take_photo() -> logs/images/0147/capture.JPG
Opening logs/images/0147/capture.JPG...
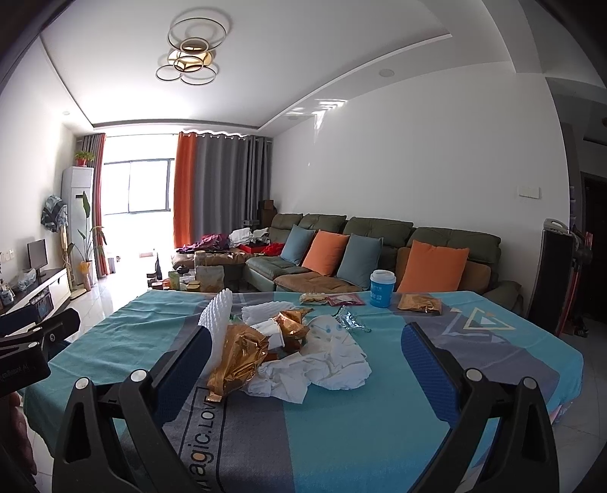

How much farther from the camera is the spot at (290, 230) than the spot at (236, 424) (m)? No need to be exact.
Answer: approximately 2.8 m
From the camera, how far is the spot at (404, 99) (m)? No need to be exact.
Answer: approximately 1.7 m
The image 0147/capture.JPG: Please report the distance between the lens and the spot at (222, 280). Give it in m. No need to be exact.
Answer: approximately 1.3 m
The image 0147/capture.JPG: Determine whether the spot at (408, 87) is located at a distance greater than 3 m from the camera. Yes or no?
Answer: no
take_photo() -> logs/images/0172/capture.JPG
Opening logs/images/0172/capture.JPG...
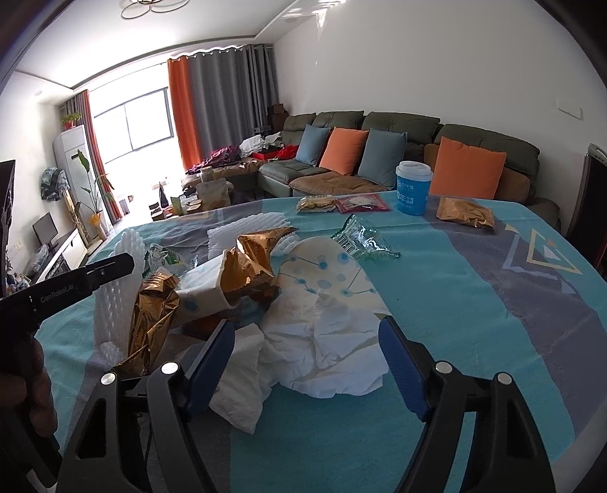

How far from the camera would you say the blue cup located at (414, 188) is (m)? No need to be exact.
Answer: approximately 0.3 m
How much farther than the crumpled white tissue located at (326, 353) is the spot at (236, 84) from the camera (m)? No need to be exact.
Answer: approximately 2.7 m
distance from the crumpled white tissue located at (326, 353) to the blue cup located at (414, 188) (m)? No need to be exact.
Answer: approximately 0.3 m
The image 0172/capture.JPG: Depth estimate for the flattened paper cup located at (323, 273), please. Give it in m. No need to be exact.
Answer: approximately 0.2 m
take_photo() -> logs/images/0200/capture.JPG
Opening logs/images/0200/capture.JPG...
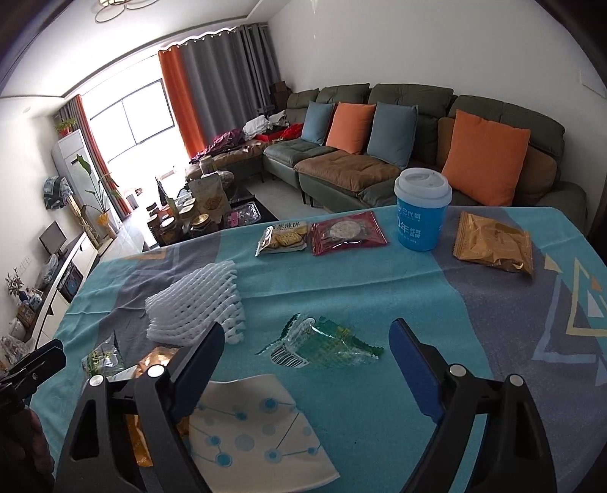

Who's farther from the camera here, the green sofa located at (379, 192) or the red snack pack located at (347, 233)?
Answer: the green sofa
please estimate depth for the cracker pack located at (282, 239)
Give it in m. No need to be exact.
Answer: approximately 0.3 m
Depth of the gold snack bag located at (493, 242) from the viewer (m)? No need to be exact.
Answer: approximately 0.2 m
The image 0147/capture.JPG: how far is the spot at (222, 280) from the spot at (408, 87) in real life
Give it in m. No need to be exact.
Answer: approximately 2.4 m
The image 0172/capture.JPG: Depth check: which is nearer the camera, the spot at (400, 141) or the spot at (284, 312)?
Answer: the spot at (284, 312)
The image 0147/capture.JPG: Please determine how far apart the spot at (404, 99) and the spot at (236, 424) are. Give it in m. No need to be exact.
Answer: approximately 2.5 m
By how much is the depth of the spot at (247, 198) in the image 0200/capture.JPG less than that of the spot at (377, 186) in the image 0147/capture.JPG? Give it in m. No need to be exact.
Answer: 1.0 m
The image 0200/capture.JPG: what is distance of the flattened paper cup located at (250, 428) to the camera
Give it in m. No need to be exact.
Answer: approximately 0.1 m
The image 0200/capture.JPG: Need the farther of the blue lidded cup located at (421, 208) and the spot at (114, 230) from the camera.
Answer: the spot at (114, 230)
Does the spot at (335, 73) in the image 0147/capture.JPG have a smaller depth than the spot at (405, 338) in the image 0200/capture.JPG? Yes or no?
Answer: no
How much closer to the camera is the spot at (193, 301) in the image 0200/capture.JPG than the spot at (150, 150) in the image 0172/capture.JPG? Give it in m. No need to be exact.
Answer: 3.3 m
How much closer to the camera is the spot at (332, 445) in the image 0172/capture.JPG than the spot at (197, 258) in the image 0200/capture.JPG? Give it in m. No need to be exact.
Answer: 0.2 m
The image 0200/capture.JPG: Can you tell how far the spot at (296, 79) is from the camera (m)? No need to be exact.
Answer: approximately 2.5 m
